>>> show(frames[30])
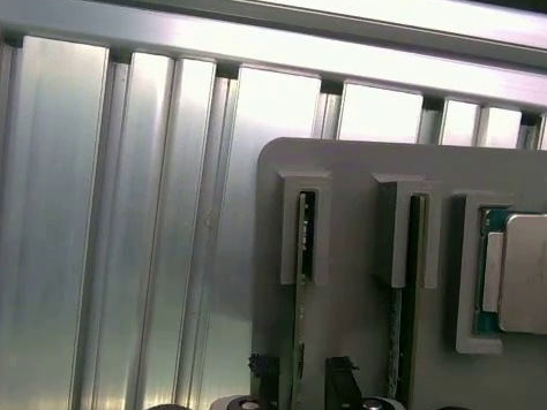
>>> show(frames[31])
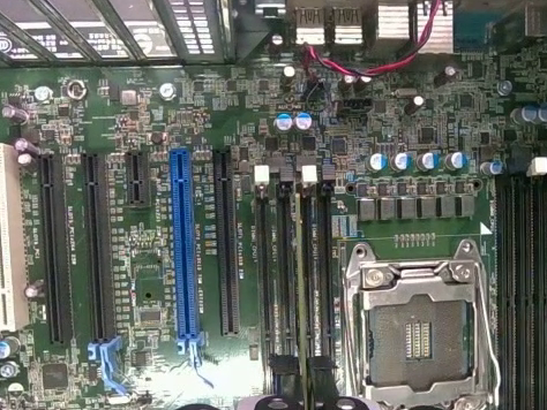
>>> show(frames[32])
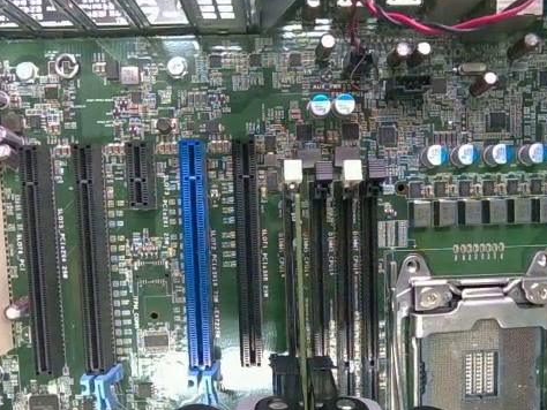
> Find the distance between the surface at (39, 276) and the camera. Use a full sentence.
The depth at the surface at (39, 276) is 182 millimeters.
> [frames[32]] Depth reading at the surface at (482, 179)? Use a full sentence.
The photo places the surface at (482, 179) at a depth of 186 millimeters.
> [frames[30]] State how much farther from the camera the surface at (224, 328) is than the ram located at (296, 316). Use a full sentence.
The depth gap between the ram located at (296, 316) and the farther surface at (224, 328) is 23 millimeters.
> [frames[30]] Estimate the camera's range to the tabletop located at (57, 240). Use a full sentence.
The tabletop located at (57, 240) lies at roughly 174 millimeters from the camera.
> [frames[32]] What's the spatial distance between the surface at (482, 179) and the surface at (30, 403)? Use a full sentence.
The distance from the surface at (482, 179) to the surface at (30, 403) is 210 millimeters.
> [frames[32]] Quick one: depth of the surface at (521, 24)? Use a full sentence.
The camera is separated from the surface at (521, 24) by 167 millimeters.
